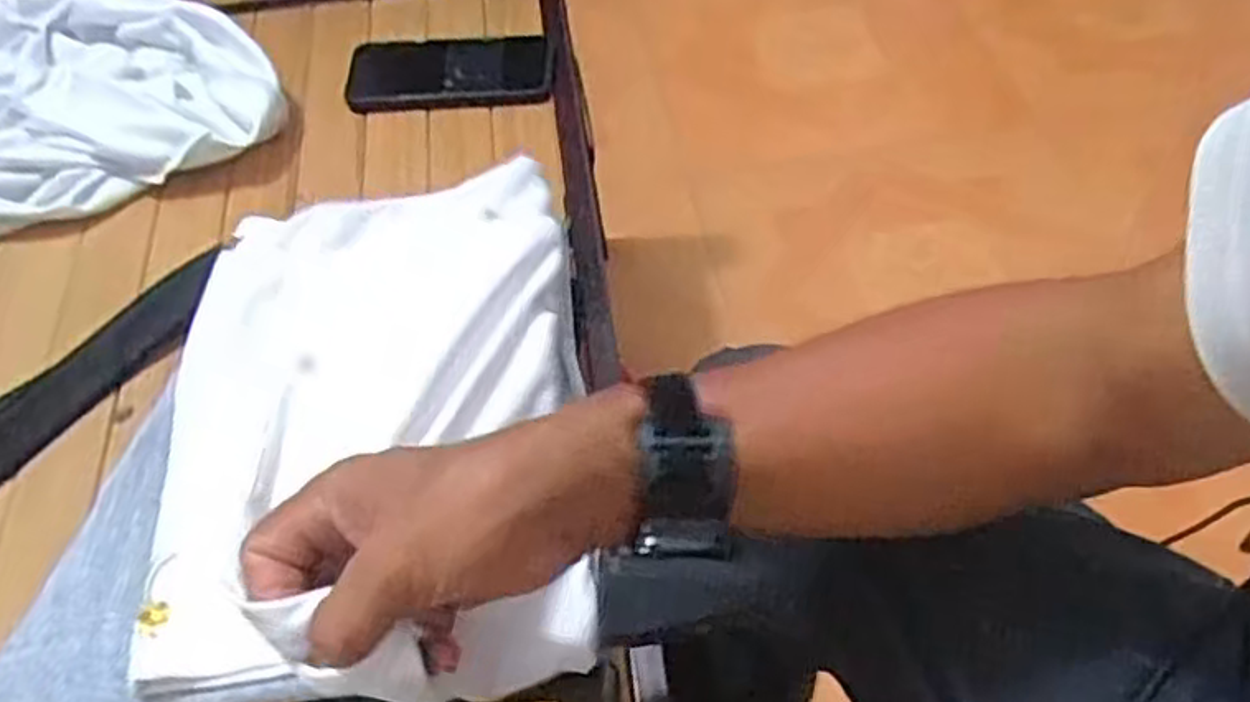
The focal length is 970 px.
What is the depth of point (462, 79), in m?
0.784
